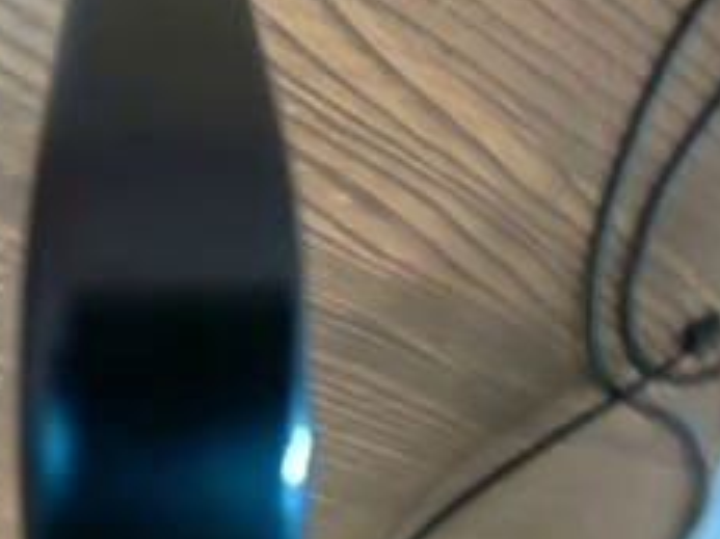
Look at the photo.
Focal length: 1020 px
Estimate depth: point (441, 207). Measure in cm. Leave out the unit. 30.7
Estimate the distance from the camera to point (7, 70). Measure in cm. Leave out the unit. 19.4
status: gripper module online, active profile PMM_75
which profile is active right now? the active profile is PMM_75.
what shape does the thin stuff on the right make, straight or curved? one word curved
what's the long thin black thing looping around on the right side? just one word cable
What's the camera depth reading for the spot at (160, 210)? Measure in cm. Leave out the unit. 4.9
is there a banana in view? no, there's no banana here.
